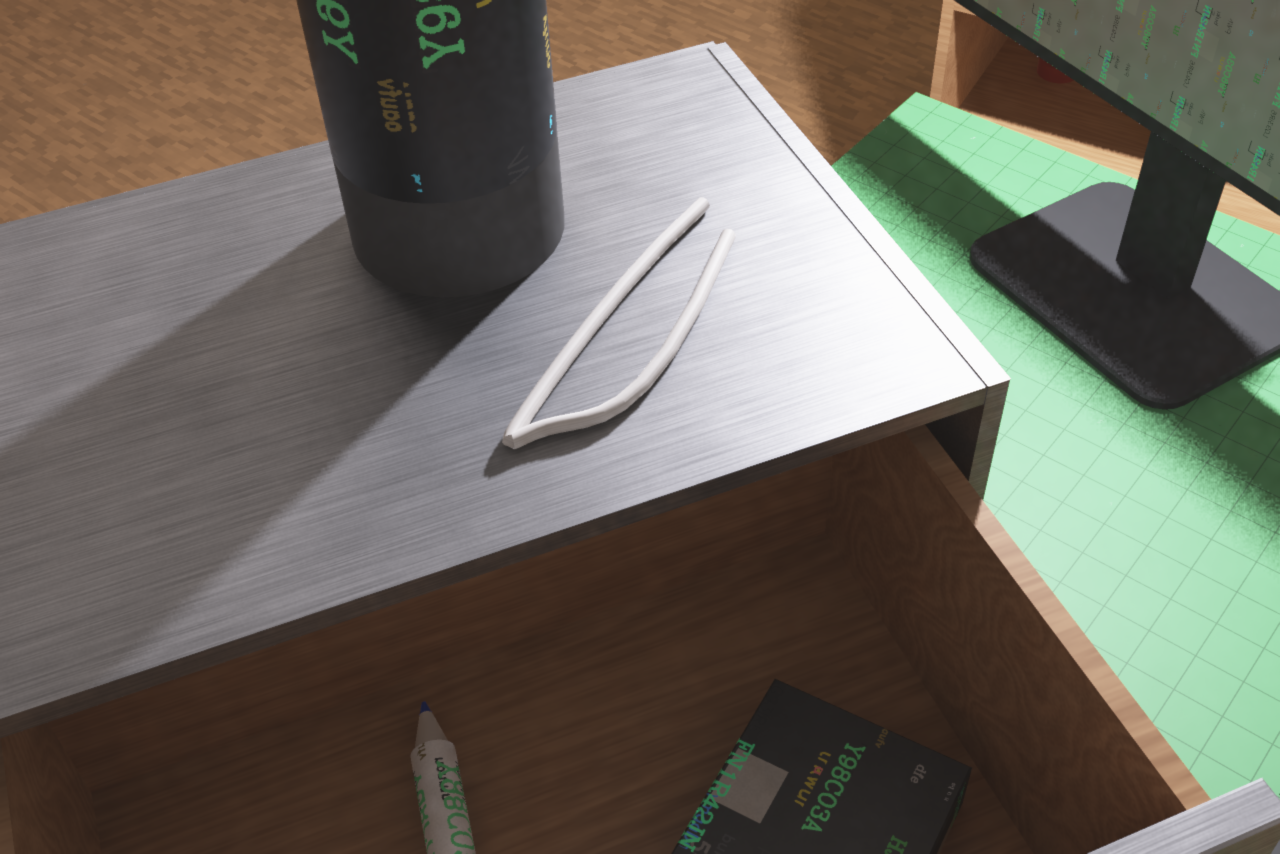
point 177,526 observed depth - 16.6 in
greater camera distance (point 1212,313, point 157,608) - point 1212,313
spatial distance point 119,183 to point 1169,254 - 69.0 in
real distance point 1212,313 to point 157,608 - 35.4 in
point 1169,254 compared to point 119,183, nearer - point 1169,254
further back: point 309,779 or point 1179,376 - point 1179,376
